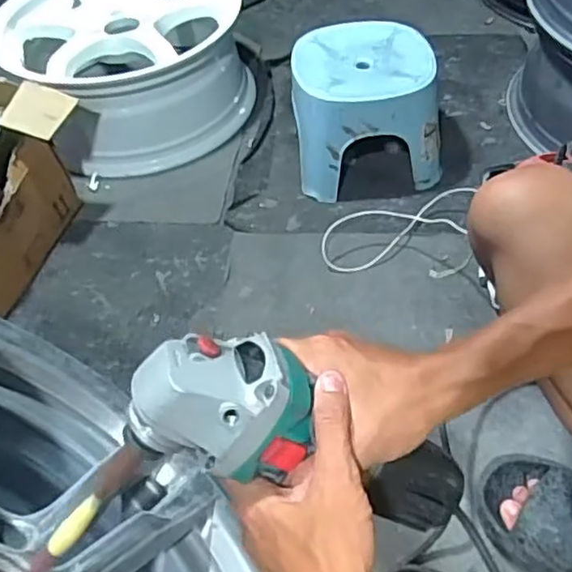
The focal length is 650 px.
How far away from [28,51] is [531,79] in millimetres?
925

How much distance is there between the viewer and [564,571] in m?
0.65

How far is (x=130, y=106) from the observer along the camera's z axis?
43.04 inches

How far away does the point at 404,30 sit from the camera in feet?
3.37

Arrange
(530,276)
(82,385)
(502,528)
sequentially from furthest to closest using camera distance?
(502,528)
(82,385)
(530,276)

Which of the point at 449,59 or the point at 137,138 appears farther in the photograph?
the point at 449,59

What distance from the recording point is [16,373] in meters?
0.60

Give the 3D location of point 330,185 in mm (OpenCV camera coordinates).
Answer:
(73, -166, 1045)

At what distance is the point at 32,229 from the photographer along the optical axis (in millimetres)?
1013

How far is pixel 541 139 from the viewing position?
3.532 ft

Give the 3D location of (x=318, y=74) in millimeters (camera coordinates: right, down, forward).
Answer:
(49, -328, 972)

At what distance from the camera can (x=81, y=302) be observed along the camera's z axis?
101.1 cm

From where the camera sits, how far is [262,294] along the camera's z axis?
0.97 meters

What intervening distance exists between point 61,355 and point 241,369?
11.06 inches

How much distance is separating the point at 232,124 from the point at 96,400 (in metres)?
0.70

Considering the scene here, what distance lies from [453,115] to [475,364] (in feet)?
2.85

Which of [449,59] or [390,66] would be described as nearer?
[390,66]

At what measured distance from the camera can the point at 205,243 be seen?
3.445 ft

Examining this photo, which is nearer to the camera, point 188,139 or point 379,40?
point 379,40

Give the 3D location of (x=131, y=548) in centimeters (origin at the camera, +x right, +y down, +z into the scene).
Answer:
(-10.7, 18.3, 51.7)

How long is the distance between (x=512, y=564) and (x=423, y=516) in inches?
11.16

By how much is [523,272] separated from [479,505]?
0.37 metres

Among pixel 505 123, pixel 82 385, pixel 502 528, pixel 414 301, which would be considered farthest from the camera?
pixel 505 123
